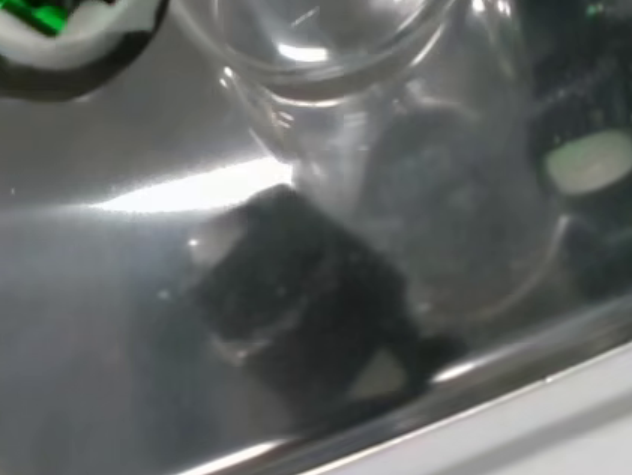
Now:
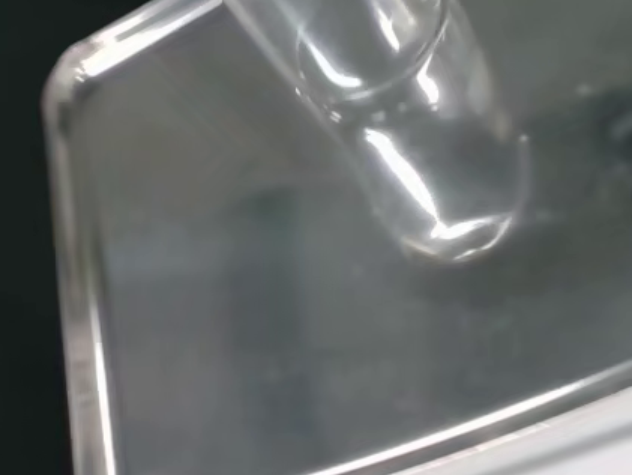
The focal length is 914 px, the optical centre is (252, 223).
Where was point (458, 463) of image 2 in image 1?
[470, 422]
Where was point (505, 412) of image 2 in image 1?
[564, 324]
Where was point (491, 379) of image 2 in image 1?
[533, 272]
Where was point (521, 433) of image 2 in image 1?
[595, 358]
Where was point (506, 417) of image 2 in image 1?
[568, 331]
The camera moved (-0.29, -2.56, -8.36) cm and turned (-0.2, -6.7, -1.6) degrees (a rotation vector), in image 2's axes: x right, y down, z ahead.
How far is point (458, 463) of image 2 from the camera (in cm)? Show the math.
Match in image 1: (470, 422)
Lens distortion: small
Without the rotation = (470, 422) rotated by (0.2, 6.7, 1.6) degrees = (581, 433)
Shift in x = 581 − 458 = 123 px
Pixels from centre = 581 − 252 = 329 px
Depth = (focal length × move right − pixels from centre × move ahead) ÷ shift = (914 × (-0.29) − 329 × (-8.36)) ÷ 123 = (-265.06 − (-2750.44)) ÷ 123 = 2485.38 ÷ 123 = 20.2 cm
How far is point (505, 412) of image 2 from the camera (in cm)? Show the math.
Match in image 1: (564, 324)
Lens distortion: small
Without the rotation = (564, 324) rotated by (0.2, 6.7, 1.6) degrees = (686, 336)
Shift in x = 686 − 505 = 181 px
Pixels from centre = 686 − 252 = 434 px
Depth = (focal length × move right − pixels from centre × move ahead) ÷ shift = (914 × (-0.29) − 434 × (-8.36)) ÷ 181 = (-265.06 − (-3628.24)) ÷ 181 = 3363.18 ÷ 181 = 18.6 cm
